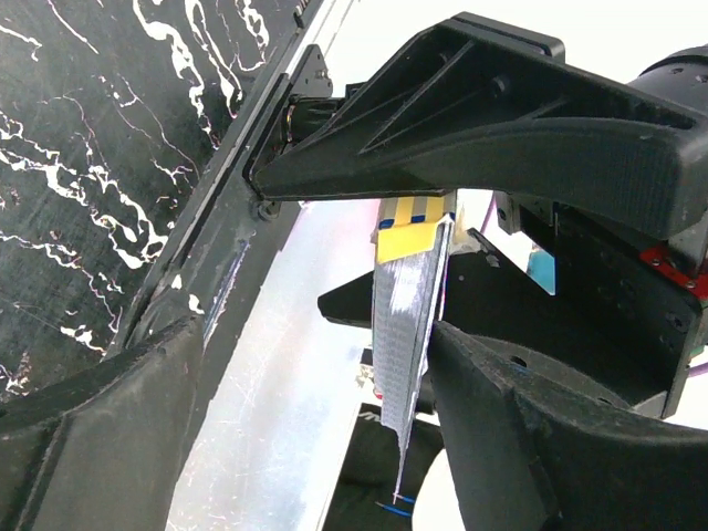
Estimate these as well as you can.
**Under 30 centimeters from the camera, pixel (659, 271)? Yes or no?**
yes

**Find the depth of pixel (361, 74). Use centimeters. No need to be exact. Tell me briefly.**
About 69 centimeters from the camera.

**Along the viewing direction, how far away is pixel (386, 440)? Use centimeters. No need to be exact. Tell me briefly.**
Roughly 107 centimeters.

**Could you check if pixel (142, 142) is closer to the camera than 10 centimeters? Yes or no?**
no

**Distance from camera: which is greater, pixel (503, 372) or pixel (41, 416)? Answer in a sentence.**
The farther one is pixel (503, 372).

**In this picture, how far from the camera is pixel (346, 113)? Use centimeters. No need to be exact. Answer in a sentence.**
The camera is 16 centimeters from pixel (346, 113).

